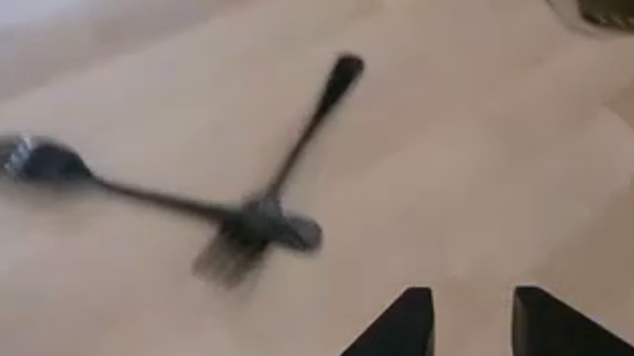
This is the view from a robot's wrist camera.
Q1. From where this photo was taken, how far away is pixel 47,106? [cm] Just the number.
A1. 36.0

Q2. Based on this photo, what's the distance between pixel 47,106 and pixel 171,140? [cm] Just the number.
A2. 6.6

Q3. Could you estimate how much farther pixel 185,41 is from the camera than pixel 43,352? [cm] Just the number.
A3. 11.2

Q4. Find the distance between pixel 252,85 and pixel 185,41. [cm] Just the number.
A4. 5.1

